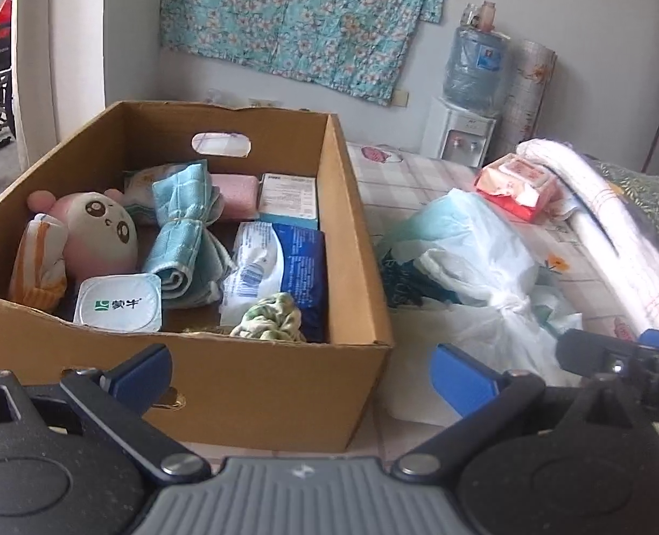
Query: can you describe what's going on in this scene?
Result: a gripper is in front of a cardboard box holding a mix of things like a plush toy, cloths and small packages. the box sits on a checked surface next to a plastic bag. there's a pale wall behind with a floral cloth hanging on it.
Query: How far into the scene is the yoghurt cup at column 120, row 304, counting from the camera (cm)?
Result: The yoghurt cup at column 120, row 304 appears at a camera distance of 25.5 centimeters.
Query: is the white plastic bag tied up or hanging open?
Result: the white plastic bag is tied up in a knot.
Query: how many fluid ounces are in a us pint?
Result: there are 16 us fluid ounces in a us pint.
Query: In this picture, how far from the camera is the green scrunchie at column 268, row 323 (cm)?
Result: The depth of the green scrunchie at column 268, row 323 is 27.6 centimeters.
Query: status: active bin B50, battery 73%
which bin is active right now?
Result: the active bin is B50.
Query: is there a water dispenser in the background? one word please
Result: yes
